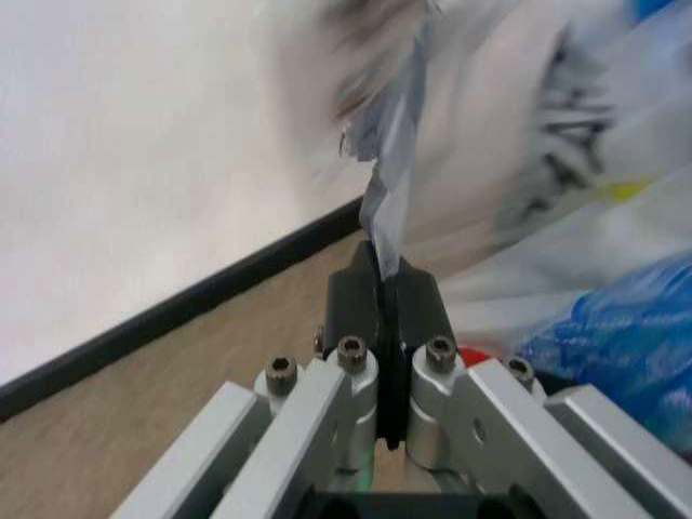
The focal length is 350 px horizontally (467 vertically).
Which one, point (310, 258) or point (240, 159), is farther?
point (310, 258)

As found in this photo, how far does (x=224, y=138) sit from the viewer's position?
15.61 inches

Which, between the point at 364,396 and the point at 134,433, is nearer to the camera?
the point at 364,396

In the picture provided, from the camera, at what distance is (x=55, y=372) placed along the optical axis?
0.48 metres

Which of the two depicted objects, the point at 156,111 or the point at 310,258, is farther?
the point at 310,258

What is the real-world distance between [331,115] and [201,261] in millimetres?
254

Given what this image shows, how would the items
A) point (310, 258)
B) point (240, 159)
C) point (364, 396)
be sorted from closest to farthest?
point (364, 396) < point (240, 159) < point (310, 258)

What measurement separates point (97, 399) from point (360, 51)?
503 mm

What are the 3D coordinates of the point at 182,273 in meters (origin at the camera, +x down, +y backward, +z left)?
(0.010, -0.486, 0.225)

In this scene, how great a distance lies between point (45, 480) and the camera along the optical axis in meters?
0.46

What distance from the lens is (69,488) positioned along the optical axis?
1.479 ft

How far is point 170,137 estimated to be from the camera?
36.8 cm

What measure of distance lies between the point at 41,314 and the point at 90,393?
0.413 ft

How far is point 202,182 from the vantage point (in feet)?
1.36

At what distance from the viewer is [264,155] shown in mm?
433

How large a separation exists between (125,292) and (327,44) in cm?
35.6

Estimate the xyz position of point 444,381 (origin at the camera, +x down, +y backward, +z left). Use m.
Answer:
(0.021, -0.084, -0.024)

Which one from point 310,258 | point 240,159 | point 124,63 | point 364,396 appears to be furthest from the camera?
point 310,258

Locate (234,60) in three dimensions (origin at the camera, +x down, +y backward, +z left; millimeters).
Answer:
(-153, -351, 111)

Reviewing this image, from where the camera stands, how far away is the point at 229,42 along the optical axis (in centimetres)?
34.0

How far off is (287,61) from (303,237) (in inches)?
10.83

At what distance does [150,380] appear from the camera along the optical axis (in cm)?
50.8

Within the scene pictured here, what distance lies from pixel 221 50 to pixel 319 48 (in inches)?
4.06
